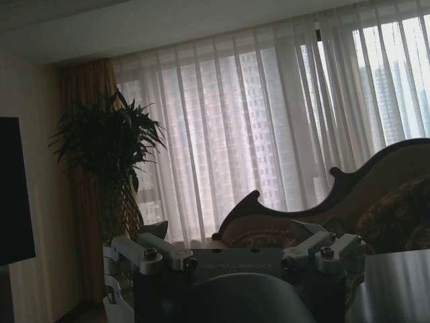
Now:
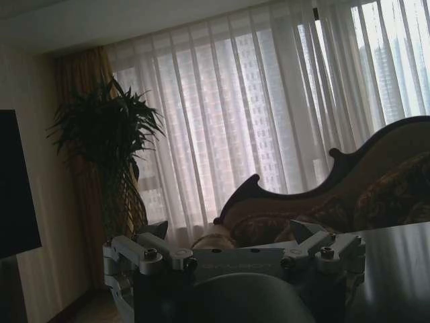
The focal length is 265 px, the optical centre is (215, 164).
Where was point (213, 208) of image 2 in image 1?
[211, 222]
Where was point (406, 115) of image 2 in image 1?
[406, 136]
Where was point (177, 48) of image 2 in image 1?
[182, 62]
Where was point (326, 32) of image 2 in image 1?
[328, 53]
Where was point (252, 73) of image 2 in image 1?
[254, 89]
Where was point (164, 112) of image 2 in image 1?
[166, 124]
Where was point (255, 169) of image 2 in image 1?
[255, 184]
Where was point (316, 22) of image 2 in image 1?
[319, 43]
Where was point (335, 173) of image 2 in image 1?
[336, 193]
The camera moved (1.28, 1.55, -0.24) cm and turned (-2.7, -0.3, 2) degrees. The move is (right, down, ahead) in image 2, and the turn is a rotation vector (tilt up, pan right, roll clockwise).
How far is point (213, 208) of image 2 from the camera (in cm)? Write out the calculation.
Match in image 1: (211, 222)
Lens distortion: small
Without the rotation = (211, 222) rotated by (2.7, 0.3, -2) degrees = (214, 209)
Parallax in x = 214 - 213 = 1 px, too small to triangulate
Depth ≈ 243.4 cm
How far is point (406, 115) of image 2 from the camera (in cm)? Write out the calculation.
Match in image 1: (406, 136)
Lens distortion: small
Without the rotation = (406, 136) rotated by (2.7, 0.3, -2) degrees = (408, 116)
Parallax in x = 408 - 406 = 2 px, too small to triangulate
Depth ≈ 219.6 cm
